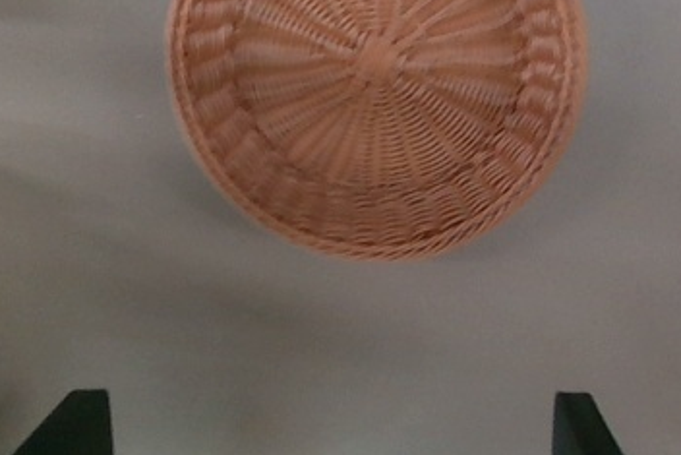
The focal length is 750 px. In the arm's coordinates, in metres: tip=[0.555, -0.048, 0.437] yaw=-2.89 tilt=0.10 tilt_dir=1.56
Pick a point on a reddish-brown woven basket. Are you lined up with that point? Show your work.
Reddish-brown woven basket: at (378, 51)
Where the gripper would land: (389, 84)
Error right in the picture ≈ -0.008 m
Error up in the picture ≈ 0.025 m
Picture right, in the arm's axes = (cos(yaw), sin(yaw)) = (cos(-2.89), sin(-2.89)) = (-0.969, -0.249)
Picture up, in the arm's axes = (-sin(yaw), cos(yaw)) = (0.249, -0.969)
Move = error right · picture right + error up · picture up = -0.008 · (-0.969, -0.249) + 0.025 · (0.249, -0.969) = (0.014, -0.022) m
New position = tip + move = (0.555, -0.048) + (0.014, -0.022) = (0.569, -0.070) m
Distance to move = √(0.014² + (-0.022)²) = 0.026 m
Lined up (within 0.02 m)? 0.026 ≥ 0.02, so no
